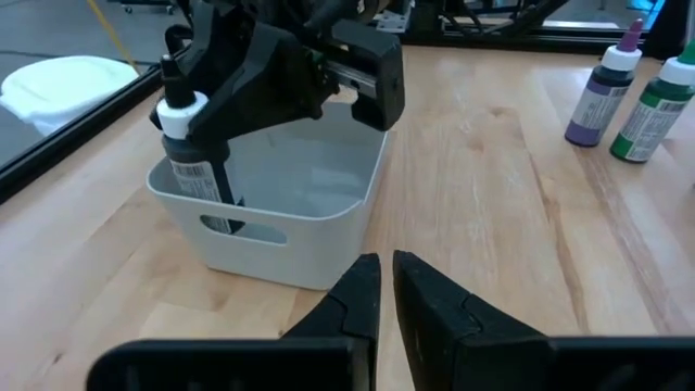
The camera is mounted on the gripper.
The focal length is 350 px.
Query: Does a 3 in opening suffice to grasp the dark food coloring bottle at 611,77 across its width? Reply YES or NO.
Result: YES.
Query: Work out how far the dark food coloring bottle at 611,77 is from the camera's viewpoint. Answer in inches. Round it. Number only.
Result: 13
